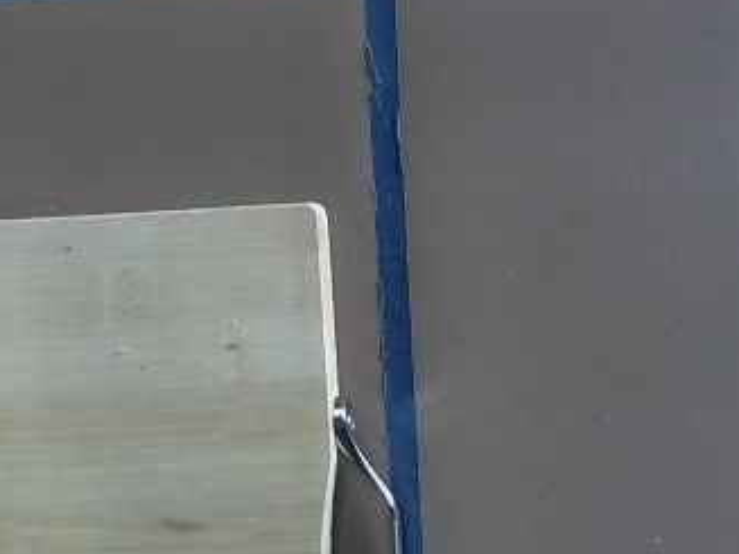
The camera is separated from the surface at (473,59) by 0.33 metres.
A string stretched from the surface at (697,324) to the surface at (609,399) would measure 0.04 metres.
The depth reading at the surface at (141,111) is 0.35 metres.
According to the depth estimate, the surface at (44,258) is 0.34 metres from the camera.
